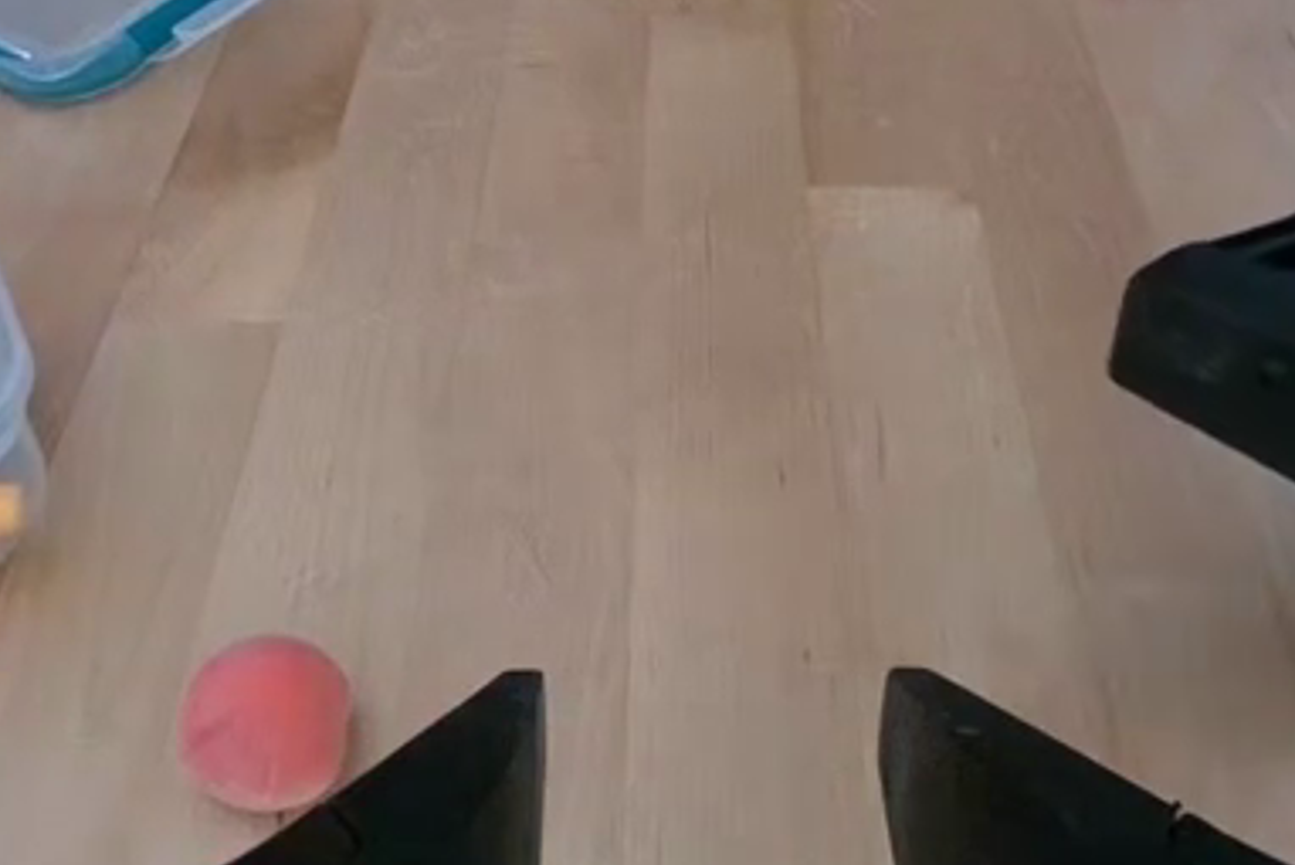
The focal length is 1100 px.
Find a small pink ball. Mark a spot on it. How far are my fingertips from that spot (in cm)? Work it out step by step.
Where the fingertips would meet: at (722, 725), depth ≈ 11.0 cm
Small pink ball: at (266, 707), depth ≈ 20.1 cm
Ahead = object depth - fingertip depth = 20.1 - 11.0 = 9.1 cm
Right of the fingertips ≈ -7.5 cm
Down from the fingertips ≈ 1.3 cm
Distance = √(ahead² + right² + down²) = √(9.1² + (-7.5)² + 1.3²) = 11.9 cm
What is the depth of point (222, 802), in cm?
21.4
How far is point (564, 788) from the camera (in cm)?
21.5
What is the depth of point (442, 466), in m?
0.26
